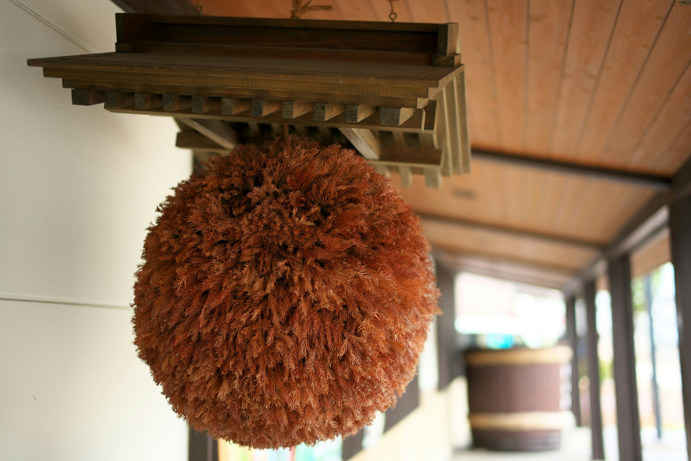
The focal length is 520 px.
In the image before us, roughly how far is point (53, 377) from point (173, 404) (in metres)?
0.38

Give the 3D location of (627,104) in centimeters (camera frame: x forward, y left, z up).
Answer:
(207, -111, 50)

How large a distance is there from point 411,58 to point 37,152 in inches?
33.1

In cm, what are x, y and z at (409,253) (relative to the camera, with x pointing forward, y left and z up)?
(106, -13, -5)

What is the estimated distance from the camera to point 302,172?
1.00 meters

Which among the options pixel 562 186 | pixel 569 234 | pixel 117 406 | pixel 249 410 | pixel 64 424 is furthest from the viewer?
pixel 569 234

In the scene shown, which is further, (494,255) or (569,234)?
(494,255)

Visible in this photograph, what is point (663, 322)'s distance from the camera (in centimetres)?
713

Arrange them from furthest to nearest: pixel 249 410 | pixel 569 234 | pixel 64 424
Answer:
pixel 569 234 > pixel 64 424 > pixel 249 410

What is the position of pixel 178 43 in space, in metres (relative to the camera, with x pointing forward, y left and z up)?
(1.17, 0.37, 0.42)

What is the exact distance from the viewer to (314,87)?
2.99 feet

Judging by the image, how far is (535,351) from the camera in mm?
6379

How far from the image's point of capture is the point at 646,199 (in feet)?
10.4

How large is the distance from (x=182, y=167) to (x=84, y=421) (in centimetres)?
91

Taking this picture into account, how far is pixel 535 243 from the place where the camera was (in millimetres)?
4922

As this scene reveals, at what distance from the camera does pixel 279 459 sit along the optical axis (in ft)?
8.09

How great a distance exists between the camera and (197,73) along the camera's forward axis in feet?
3.07

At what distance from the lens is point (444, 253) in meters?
6.67

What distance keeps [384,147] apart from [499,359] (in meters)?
5.69

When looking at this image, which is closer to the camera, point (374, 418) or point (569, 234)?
point (374, 418)

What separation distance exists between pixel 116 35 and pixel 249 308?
72cm

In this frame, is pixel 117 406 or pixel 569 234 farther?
pixel 569 234

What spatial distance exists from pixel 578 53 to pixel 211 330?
1.52 meters
